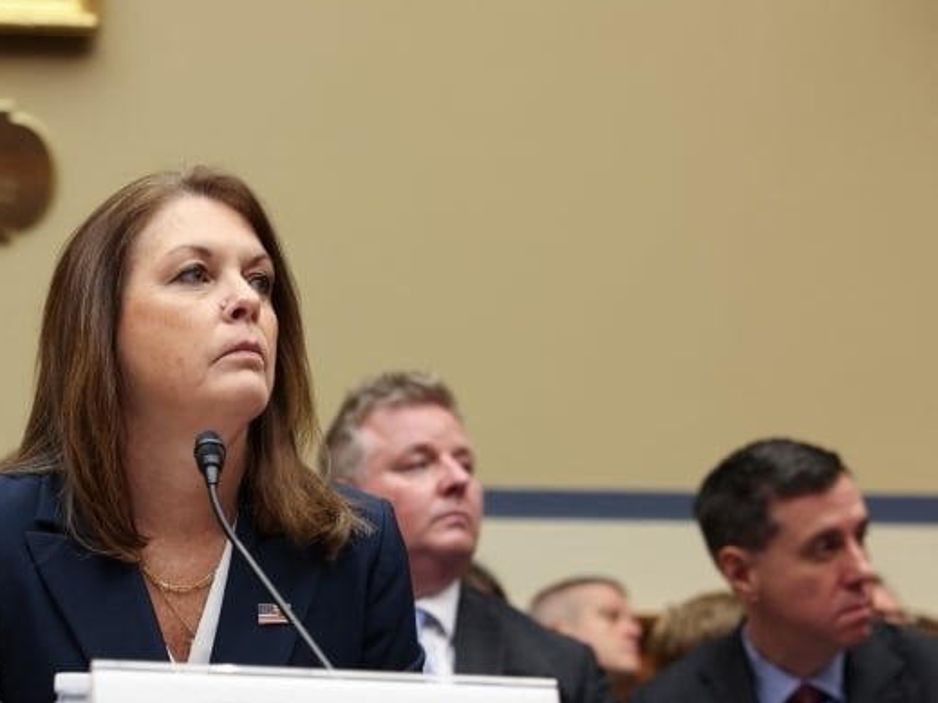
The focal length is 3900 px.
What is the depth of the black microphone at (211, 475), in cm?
506.3
